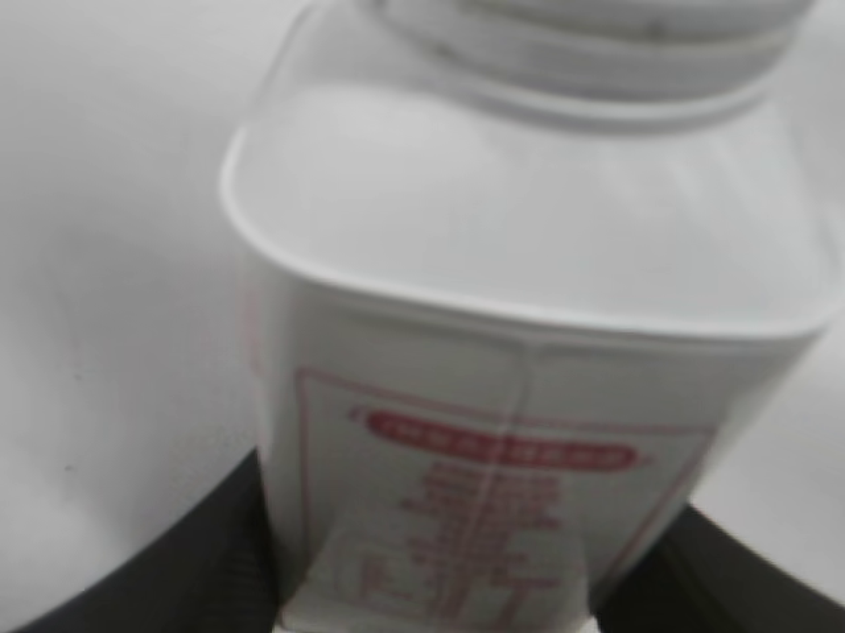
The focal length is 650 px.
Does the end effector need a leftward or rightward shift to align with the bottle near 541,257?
Right.
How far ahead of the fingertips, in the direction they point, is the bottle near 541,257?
7.0 cm.
